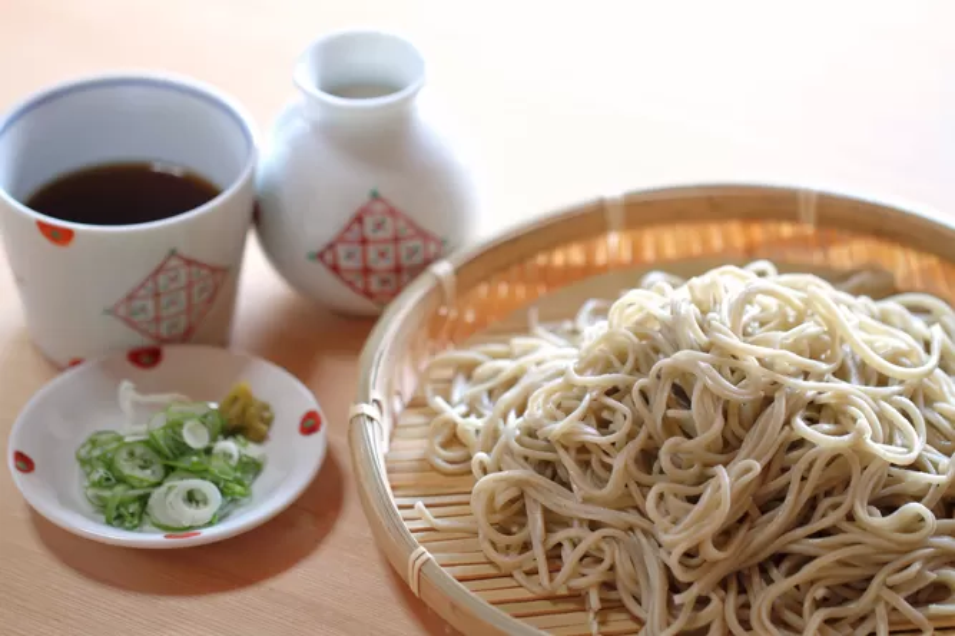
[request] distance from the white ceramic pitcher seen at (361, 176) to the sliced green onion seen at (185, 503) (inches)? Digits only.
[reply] 5.0
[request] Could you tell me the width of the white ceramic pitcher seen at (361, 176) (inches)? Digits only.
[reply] 2.9
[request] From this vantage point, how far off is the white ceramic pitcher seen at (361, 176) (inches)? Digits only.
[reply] 25.4
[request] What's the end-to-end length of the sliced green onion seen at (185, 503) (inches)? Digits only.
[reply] 0.9
